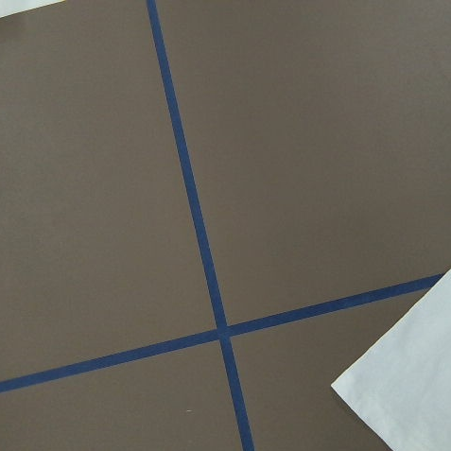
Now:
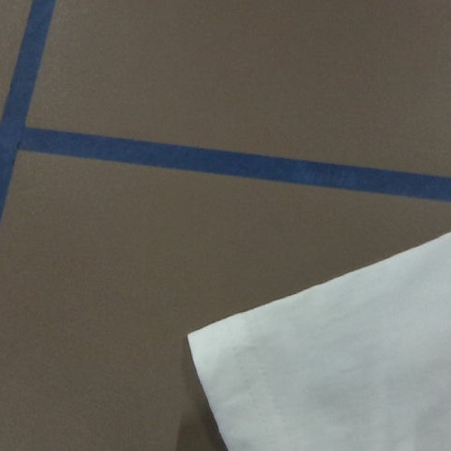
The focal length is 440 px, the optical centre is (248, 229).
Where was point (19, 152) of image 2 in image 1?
[230, 338]
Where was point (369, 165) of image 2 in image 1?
[372, 290]
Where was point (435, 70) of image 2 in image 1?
[382, 238]
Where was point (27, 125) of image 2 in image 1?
[228, 324]
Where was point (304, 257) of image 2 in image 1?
[362, 337]
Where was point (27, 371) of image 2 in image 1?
[276, 423]
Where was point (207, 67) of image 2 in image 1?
[290, 272]
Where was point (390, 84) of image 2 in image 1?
[367, 251]
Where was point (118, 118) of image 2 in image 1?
[264, 308]
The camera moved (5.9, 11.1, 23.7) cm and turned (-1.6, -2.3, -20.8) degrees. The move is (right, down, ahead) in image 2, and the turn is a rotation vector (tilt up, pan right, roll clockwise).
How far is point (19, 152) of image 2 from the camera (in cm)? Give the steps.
Match in image 1: (230, 338)
Lens distortion: small
Corrected for the turn = (230, 338) rotated by (1.6, 2.3, 20.8) degrees = (212, 315)
Shift in x = 212 - 19 = 193 px
Pixels from centre = 212 - 248 = -36 px
Depth = (focal length * move right - pixels from centre * move ahead) / shift = (440 * 5.9 - (-36) * 23.7) / 193 = (2596 - (-853.2)) / 193 = 3449.2 / 193 = 17.9 cm
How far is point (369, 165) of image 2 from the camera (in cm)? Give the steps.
Match in image 1: (372, 290)
Lens distortion: small
Corrected for the turn = (372, 290) rotated by (1.6, 2.3, 20.8) degrees = (362, 322)
Shift in y = 322 - 165 = 157 px
Pixels from centre = 322 - 229 = 93 px
Depth = (focal length * move down - pixels from centre * move ahead) / shift = (440 * 11.1 - 93 * 23.7) / 157 = (4884 - 2204.1) / 157 = 2679.9 / 157 = 17.1 cm
